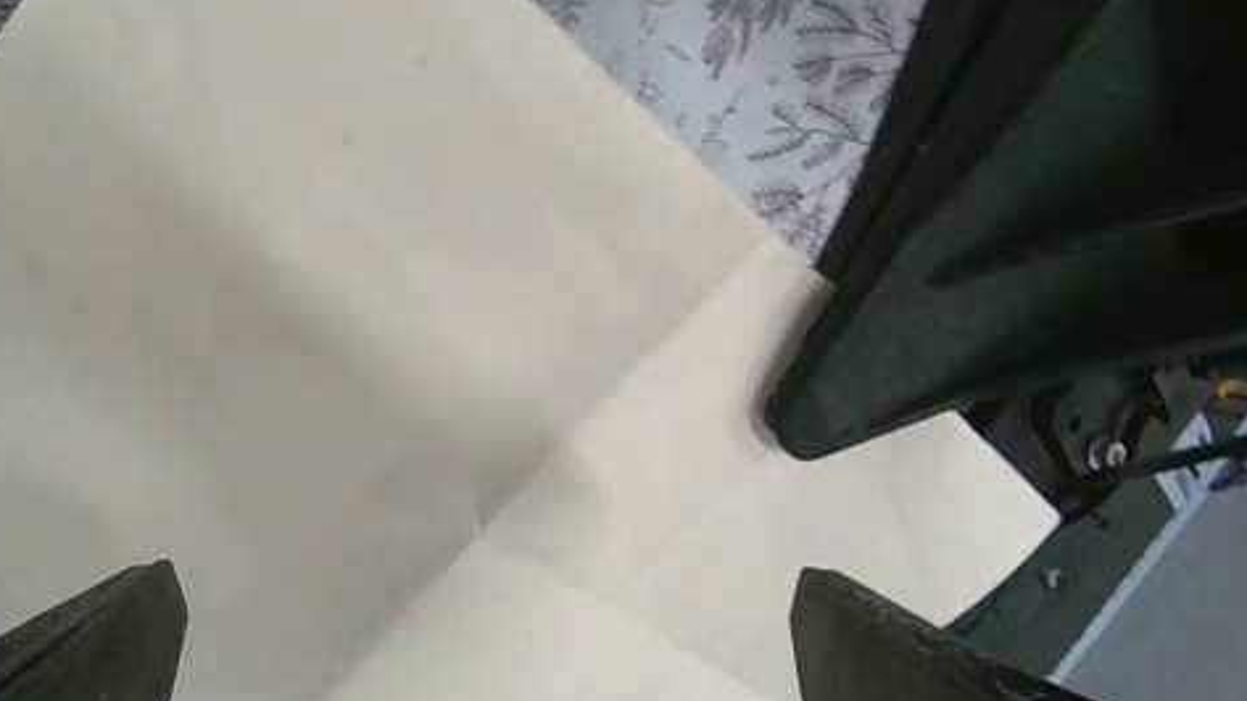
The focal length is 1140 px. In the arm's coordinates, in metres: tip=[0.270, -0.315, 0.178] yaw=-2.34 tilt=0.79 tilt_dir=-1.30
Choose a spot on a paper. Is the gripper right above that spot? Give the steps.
Paper: pixel (307, 314)
Going straight down, the gripper lands at: (389, 534)
Gap right in the image ~ -0.014 m
Gap up in the image ~ 0.036 m
Image right, in the arm's axes = (cos(yaw), sin(yaw)) = (cos(-2.34), sin(-2.34)) = (-0.696, -0.718)
Image up, in the arm's axes = (-sin(yaw), cos(yaw)) = (0.718, -0.696)
Move = gap right * image right + gap up * image up = -0.014 * (-0.696, -0.718) + 0.036 * (0.718, -0.696) = (0.036, -0.015) m
Goal = tip + move = (0.270, -0.315) + (0.036, -0.015) = (0.306, -0.330) m
Length of the move = sqrt(0.036**2 + (-0.015)**2) = 0.039 m
Lined up (within 0.02 m)? 0.039 >= 0.02, so no
